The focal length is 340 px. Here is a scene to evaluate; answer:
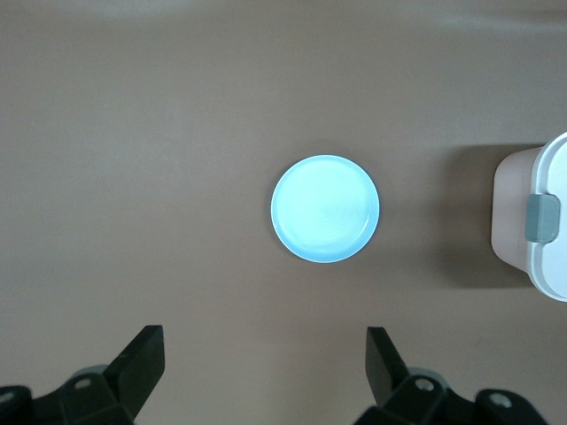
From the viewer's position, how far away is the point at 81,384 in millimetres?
103

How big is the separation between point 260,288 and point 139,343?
1.642ft

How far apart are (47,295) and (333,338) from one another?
53.3 cm

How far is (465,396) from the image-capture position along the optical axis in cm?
65.1

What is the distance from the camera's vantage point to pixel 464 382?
0.65m

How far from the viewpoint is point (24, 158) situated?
0.60 metres

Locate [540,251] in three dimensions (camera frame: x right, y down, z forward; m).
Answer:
(0.346, 0.047, 0.462)

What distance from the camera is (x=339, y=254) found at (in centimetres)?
60.7

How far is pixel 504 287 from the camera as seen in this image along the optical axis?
62.8cm

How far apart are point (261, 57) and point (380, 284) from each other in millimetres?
451

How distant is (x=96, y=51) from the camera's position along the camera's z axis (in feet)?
1.89

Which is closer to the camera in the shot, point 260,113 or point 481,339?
point 260,113

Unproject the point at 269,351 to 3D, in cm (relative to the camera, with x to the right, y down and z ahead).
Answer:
(-3.1, 25.2, 63.9)

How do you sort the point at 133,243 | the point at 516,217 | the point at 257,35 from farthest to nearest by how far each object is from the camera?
the point at 133,243, the point at 257,35, the point at 516,217

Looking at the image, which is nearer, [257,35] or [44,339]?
[257,35]

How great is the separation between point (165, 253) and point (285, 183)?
0.25 metres

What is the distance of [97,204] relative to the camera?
606mm
